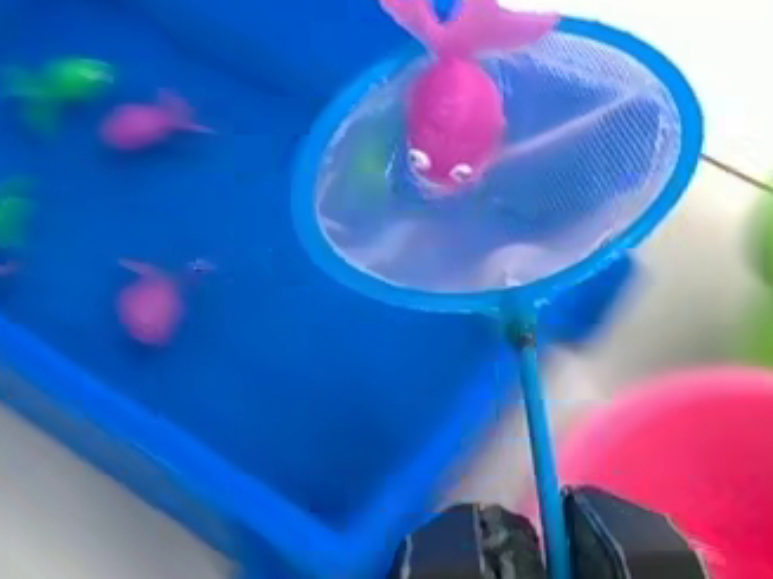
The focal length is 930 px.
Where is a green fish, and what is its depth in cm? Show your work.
Location: (69, 81)
Edge pixels: (22, 101), (112, 82)
Size in the image = √((112 − 22)² + (101 − 82)²) = 92 px
Actual size ≈ 3.5 cm
Depth = focal length × actual size ÷ size in the image = 930 × 3.5 ÷ 92 = 35.4 cm
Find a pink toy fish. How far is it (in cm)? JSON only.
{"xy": [457, 124], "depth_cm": 17.5}
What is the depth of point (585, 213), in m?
0.16
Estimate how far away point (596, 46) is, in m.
0.17
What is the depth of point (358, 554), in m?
0.22
